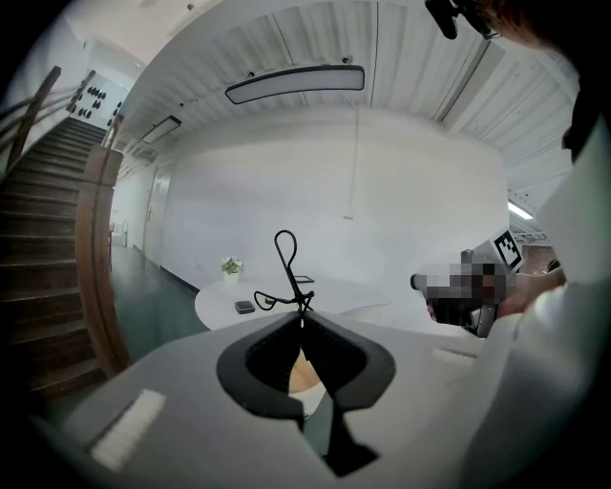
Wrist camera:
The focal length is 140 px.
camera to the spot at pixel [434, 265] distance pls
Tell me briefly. Roughly 104.8 cm from the viewpoint.
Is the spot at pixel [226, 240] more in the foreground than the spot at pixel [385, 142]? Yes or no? no
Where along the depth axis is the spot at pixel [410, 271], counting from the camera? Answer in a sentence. That's 111.6 cm.
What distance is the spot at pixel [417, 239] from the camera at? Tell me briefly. Estimated at 109.8 cm.
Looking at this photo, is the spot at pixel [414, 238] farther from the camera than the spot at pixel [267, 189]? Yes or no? no
